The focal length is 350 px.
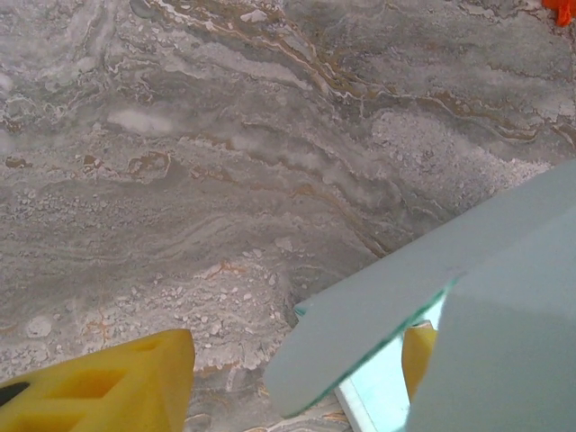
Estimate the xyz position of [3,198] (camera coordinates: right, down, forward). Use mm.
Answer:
(-144, -9, 173)

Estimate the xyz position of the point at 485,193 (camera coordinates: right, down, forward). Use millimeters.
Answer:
(127, -15, 231)

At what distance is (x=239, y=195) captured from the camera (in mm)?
198

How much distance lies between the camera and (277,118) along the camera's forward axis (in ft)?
0.691

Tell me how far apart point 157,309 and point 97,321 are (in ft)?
0.094

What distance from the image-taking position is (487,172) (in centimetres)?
23.4

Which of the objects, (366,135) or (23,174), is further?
(366,135)

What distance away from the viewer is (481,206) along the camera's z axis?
22.3 centimetres

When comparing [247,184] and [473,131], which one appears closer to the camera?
[247,184]

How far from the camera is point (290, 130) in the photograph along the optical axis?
0.211 metres

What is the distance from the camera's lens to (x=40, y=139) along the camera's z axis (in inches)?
7.15

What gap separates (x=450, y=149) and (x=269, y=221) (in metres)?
0.130

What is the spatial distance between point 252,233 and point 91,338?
94mm

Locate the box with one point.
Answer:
(387, 306)

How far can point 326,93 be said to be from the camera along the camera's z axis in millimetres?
220

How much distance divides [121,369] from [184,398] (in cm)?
2.4

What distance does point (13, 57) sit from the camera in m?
0.186

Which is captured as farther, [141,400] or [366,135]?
[366,135]
